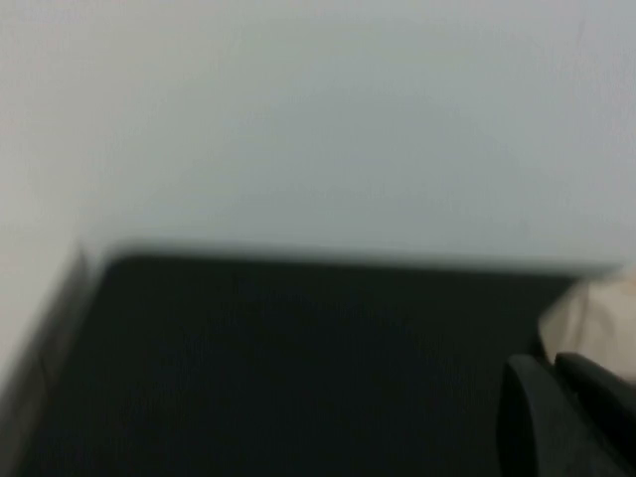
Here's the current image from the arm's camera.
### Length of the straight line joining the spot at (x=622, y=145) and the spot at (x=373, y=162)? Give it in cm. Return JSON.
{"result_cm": 25.3}

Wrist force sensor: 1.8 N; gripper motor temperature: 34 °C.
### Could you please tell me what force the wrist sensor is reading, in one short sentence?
The wrist force sensor reads 1.8 N.

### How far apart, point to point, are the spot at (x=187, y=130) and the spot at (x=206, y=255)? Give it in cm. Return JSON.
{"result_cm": 14.1}

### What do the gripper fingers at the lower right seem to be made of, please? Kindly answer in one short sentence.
They seem to be made of plastic or rubber.

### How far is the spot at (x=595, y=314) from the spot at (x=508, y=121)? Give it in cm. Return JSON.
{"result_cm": 20.3}

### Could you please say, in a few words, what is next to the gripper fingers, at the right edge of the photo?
A blurry beige object.

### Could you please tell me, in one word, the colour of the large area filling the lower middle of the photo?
Black

